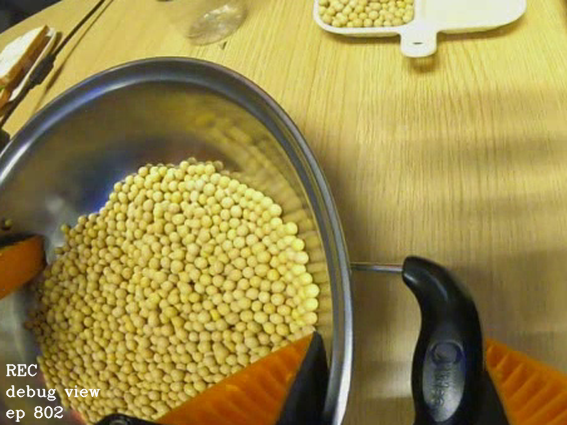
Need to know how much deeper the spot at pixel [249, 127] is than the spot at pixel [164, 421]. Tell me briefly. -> Estimated 7.1 cm.
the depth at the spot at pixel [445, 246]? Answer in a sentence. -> The camera is 16.4 cm from the spot at pixel [445, 246].
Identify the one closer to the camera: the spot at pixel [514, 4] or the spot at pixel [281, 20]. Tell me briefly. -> the spot at pixel [514, 4]
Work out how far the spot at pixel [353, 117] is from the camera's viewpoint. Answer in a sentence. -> It's roughly 20.8 cm from the lens.
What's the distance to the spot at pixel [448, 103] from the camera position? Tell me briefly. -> Looks like 19.2 cm.
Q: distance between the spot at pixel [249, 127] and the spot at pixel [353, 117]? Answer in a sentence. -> The distance is about 6.9 cm.
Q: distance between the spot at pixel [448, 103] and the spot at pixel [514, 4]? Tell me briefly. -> Approximately 9.6 cm.
